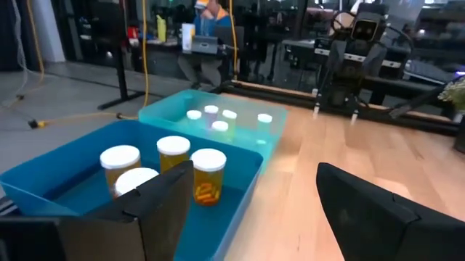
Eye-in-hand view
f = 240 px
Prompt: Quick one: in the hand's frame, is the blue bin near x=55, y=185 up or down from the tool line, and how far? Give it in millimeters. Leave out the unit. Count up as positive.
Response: -117

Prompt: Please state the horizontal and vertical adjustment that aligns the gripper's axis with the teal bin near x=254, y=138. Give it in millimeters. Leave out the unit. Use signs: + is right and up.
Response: (32, -131)

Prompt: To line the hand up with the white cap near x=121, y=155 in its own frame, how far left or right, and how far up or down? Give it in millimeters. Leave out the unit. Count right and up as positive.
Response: (-155, -74)

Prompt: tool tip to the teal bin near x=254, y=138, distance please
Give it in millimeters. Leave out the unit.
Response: 409

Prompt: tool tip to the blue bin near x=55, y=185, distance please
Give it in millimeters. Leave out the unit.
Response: 326

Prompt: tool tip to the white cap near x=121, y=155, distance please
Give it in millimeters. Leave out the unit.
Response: 244

